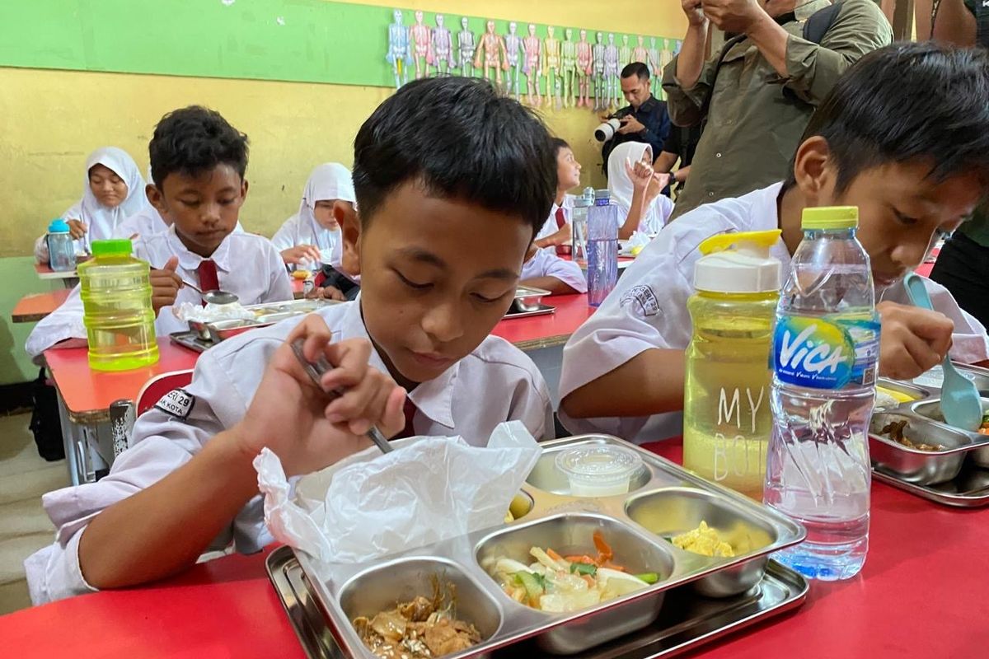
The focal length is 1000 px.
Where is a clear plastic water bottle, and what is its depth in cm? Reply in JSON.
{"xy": [826, 396], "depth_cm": 59.9}
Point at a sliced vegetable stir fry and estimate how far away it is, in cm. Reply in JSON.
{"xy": [569, 578], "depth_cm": 56.7}
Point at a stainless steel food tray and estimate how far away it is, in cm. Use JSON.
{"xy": [260, 320], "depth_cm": 132.5}
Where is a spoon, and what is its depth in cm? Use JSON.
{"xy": [953, 383], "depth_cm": 77.5}
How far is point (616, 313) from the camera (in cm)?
88.0
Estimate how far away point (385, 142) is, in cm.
73.1
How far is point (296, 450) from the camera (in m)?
0.630
